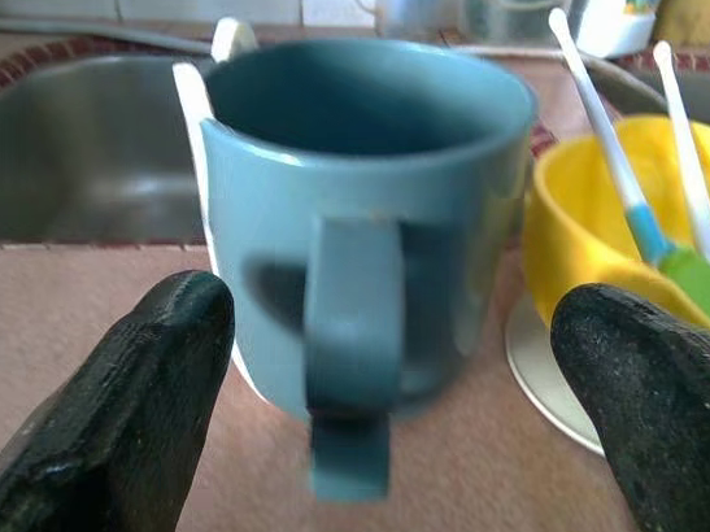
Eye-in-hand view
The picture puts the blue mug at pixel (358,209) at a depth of 9 centimeters.
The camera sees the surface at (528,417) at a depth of 16 centimeters.
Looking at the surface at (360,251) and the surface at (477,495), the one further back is the surface at (477,495).
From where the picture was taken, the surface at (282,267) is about 11 centimeters away.
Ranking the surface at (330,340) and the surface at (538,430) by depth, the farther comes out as the surface at (538,430).
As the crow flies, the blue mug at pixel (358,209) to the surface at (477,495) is 9 centimeters.
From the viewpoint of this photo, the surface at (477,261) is 12 centimeters away.
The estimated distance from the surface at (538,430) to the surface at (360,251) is 10 centimeters.
